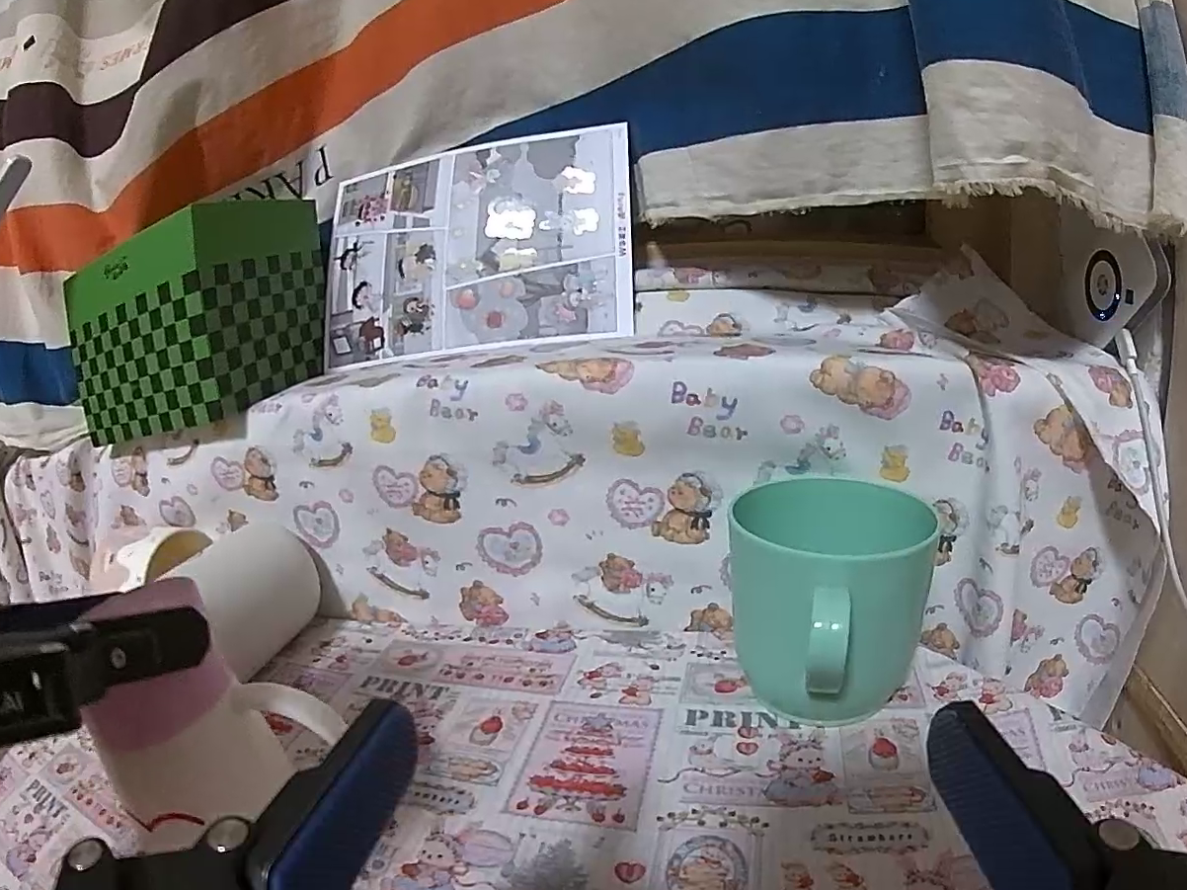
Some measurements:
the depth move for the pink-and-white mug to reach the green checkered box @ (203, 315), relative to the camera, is farther
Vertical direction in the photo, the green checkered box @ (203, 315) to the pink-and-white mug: down.
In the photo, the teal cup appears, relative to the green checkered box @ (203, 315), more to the right.
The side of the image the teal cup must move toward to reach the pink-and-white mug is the left.
